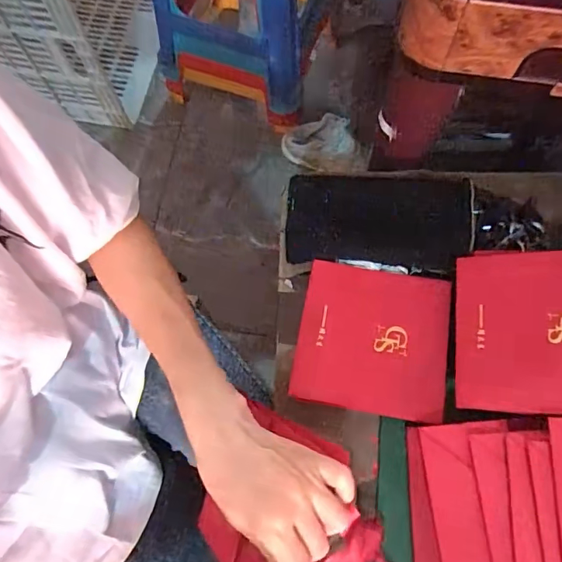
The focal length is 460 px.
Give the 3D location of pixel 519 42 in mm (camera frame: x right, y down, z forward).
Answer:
(180, -180, 350)

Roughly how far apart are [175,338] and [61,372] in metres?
0.13

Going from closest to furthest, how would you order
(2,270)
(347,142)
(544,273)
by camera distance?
(2,270), (544,273), (347,142)

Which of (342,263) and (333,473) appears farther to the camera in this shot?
(342,263)

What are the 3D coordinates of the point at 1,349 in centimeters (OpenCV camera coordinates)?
(-19.3, 4.7, 32.1)

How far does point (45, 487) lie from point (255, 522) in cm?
26.2

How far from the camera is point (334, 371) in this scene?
44.0 cm

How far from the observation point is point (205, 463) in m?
0.34

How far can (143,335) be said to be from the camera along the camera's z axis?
0.40 meters

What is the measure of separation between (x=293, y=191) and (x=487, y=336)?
0.810ft

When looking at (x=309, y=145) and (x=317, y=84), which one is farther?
(x=317, y=84)

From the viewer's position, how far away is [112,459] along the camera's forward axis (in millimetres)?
474

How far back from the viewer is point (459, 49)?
36.9cm

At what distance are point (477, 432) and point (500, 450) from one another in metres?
0.02

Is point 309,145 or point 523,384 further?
point 309,145

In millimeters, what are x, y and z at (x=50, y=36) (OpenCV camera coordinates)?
(-453, -482, 915)

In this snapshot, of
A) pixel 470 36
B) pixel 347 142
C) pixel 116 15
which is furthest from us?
pixel 116 15

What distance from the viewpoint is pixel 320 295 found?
461 mm

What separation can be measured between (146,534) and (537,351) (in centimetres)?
41.8

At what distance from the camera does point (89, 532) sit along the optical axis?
464 millimetres

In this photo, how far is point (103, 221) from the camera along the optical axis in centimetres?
37.6

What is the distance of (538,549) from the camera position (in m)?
0.33

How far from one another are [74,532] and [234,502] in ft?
0.80
